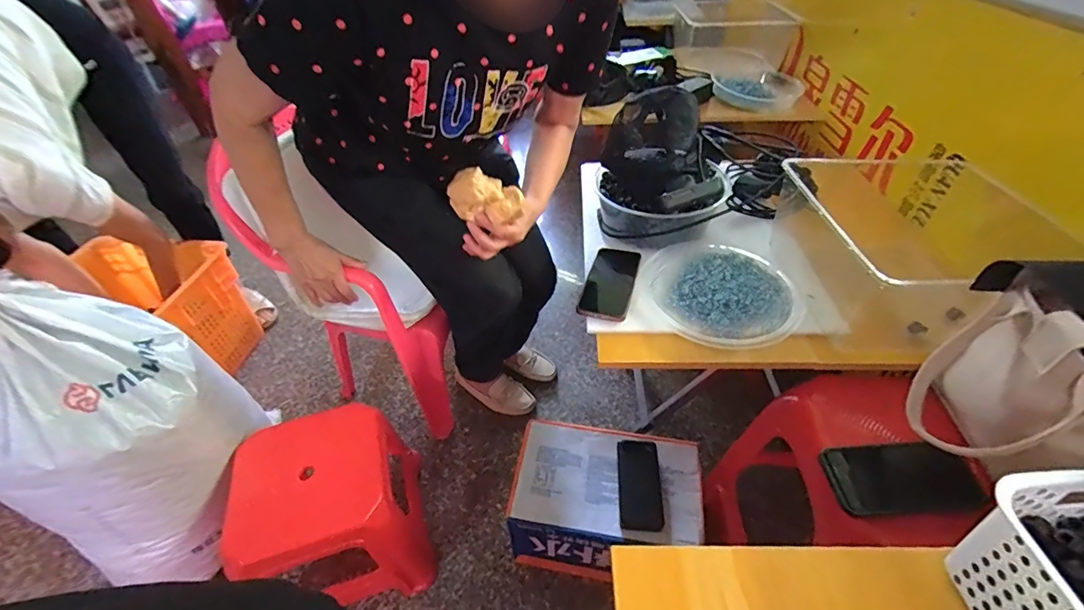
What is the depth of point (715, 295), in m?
0.69
